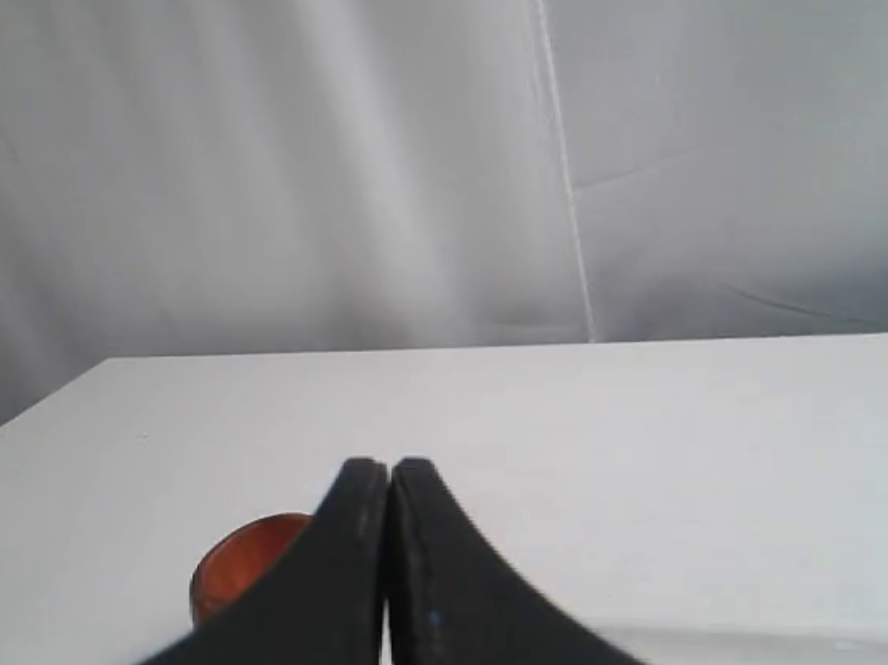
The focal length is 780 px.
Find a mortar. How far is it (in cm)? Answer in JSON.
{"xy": [239, 563], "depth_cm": 49.6}
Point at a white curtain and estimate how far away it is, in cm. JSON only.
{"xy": [269, 163], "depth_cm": 99.0}
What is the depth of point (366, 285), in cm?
101.1
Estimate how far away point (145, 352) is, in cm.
126.0
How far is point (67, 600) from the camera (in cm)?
68.4
